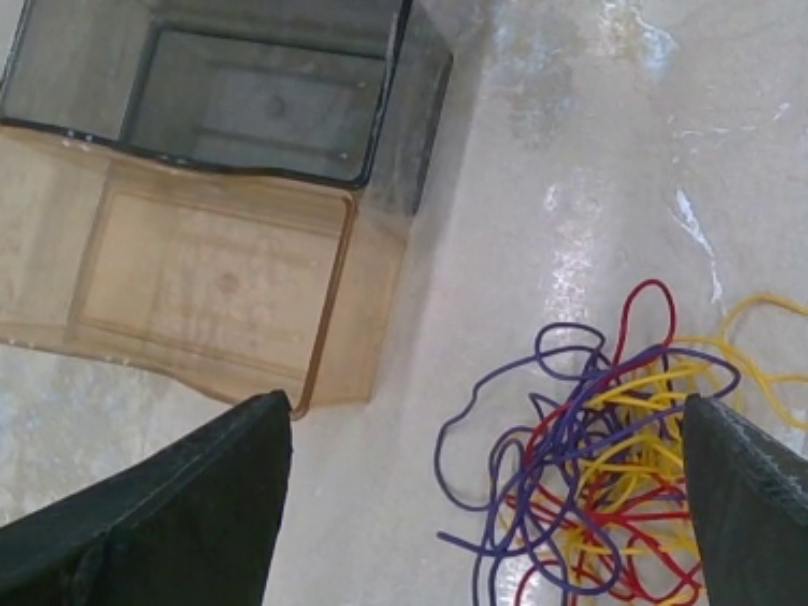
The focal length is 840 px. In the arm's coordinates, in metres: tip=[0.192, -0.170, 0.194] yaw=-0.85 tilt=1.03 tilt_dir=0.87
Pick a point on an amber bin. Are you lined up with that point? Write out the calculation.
Amber bin: at (241, 286)
Spot straight below the gripper: (613, 418)
Error right in the picture ≈ -0.161 m
Error up in the picture ≈ 0.056 m
Picture right, in the arm's axes = (cos(yaw), sin(yaw)) = (cos(-0.85), sin(-0.85)) = (0.660, -0.751)
Picture up, in the arm's axes = (-sin(yaw), cos(yaw)) = (0.751, 0.660)
Move = error right × picture right + error up × picture up = -0.161 × (0.660, -0.751) + 0.056 × (0.751, 0.660) = (-0.064, 0.158) m
Goal = tip + move = (0.192, -0.170) + (-0.064, 0.158) = (0.128, -0.012) m
Distance to move = √((-0.064)² + 0.158²) = 0.170 m
Lined up (within 0.02 m)? 0.170 ≥ 0.02, so no
